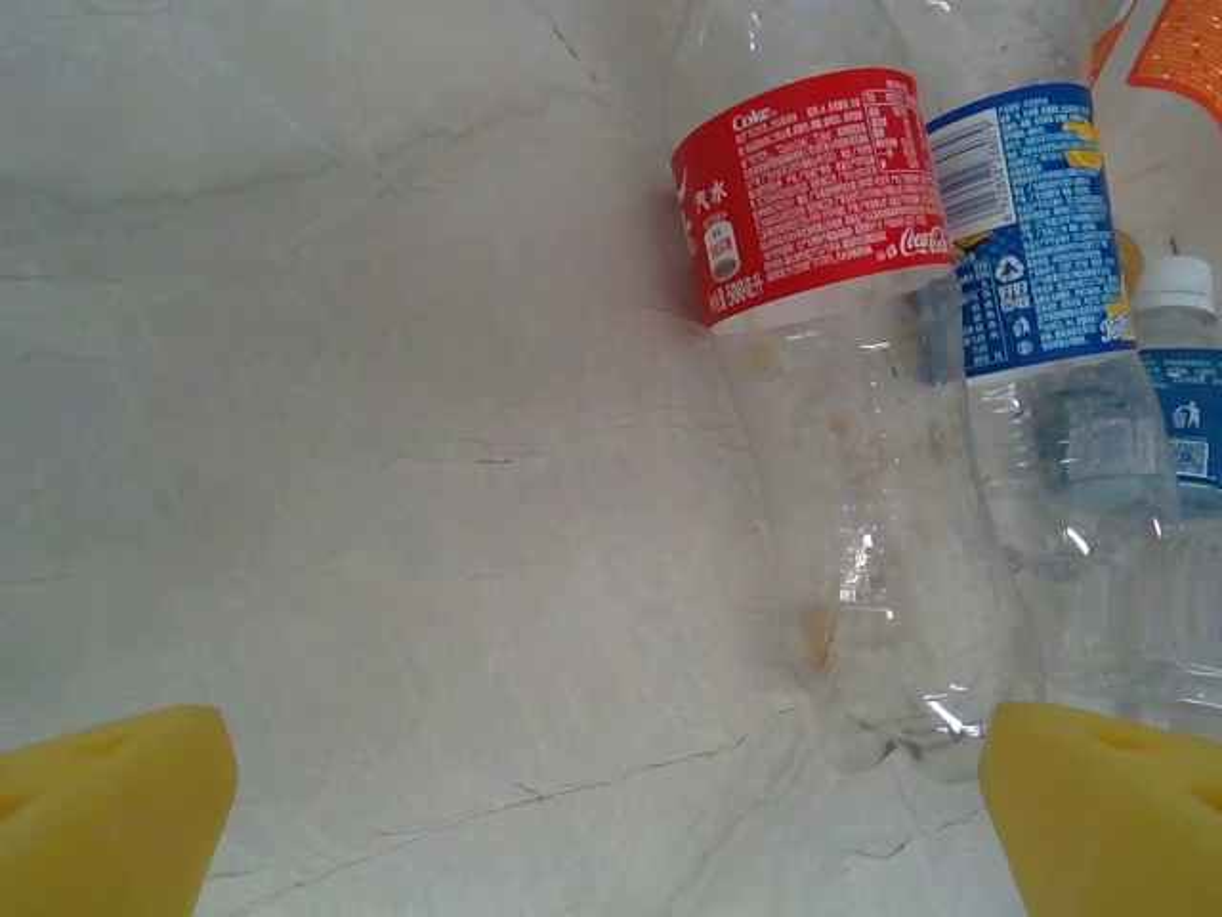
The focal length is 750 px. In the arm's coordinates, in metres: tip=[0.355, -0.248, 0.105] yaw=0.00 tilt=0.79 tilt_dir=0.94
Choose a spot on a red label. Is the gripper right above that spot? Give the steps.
Red label: at (821, 191)
Where the gripper would land: (406, 673)
Offset right in the picture ≈ 0.070 m
Offset up in the picture ≈ 0.104 m
Picture right, in the arm's axes = (cos(yaw), sin(yaw)) = (cos(0.00), sin(0.00)) = (1.000, 0.000)
Picture up, in the arm's axes = (-sin(yaw), cos(yaw)) = (0.000, 1.000)
Move = offset right × picture right + offset up × picture up = 0.070 × (1.000, 0.000) + 0.104 × (0.000, 1.000) = (0.070, 0.104) m
Target = tip + move = (0.355, -0.248) + (0.070, 0.104) = (0.425, -0.144) m
Distance to move = √(0.070² + 0.104²) = 0.125 m
Lined up (within 0.02 m)? 0.125 ≥ 0.02, so no
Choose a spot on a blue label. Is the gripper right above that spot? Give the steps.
Blue label: at (1022, 230)
Where the gripper would land: (406, 673)
Offset right in the picture ≈ 0.150 m
Offset up in the picture ≈ 0.115 m
Picture right, in the arm's axes = (cos(yaw), sin(yaw)) = (cos(0.00), sin(0.00)) = (1.000, 0.000)
Picture up, in the arm's axes = (-sin(yaw), cos(yaw)) = (0.000, 1.000)
Move = offset right × picture right + offset up × picture up = 0.150 × (1.000, 0.000) + 0.115 × (0.000, 1.000) = (0.150, 0.115) m
Target = tip + move = (0.355, -0.248) + (0.150, 0.115) = (0.505, -0.133) m
Distance to move = √(0.150² + 0.115²) = 0.189 m
Lined up (within 0.02 m)? 0.189 ≥ 0.02, so no
